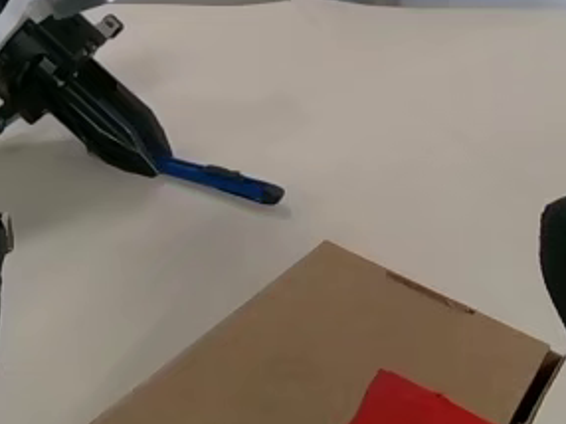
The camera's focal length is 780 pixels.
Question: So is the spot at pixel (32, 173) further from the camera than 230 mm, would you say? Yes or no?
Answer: Yes.

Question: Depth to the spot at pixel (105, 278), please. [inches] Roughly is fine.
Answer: 13 in.

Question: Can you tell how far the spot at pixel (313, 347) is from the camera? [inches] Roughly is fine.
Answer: 9 in.

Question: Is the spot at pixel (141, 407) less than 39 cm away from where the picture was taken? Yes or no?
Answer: Yes.

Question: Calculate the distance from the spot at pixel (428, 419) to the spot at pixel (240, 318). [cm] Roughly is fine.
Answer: 6 cm.

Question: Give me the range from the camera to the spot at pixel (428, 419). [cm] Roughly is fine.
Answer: 21 cm.

